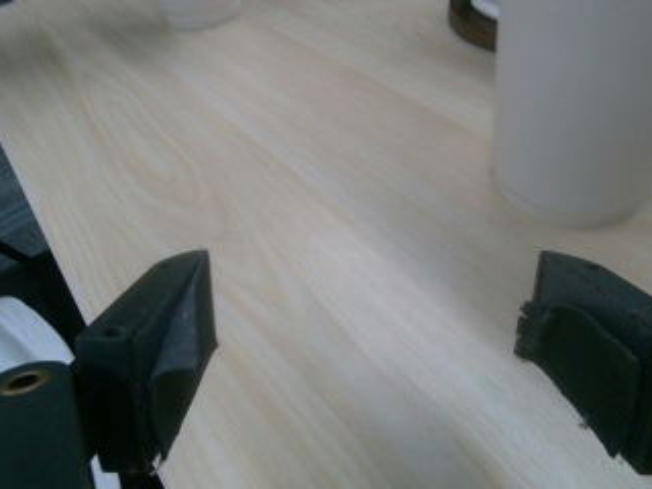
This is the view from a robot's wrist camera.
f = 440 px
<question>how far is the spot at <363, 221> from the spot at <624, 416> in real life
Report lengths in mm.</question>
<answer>Roughly 129 millimeters</answer>
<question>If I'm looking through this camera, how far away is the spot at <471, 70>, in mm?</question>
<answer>Roughly 251 millimeters</answer>
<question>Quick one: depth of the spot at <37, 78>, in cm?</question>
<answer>Roughly 30.9 centimeters</answer>
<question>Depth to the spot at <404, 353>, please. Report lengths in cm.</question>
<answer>Roughly 15.0 centimeters</answer>
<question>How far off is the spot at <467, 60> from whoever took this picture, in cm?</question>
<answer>Roughly 25.8 centimeters</answer>
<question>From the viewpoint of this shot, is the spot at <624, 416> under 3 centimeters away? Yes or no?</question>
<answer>No</answer>
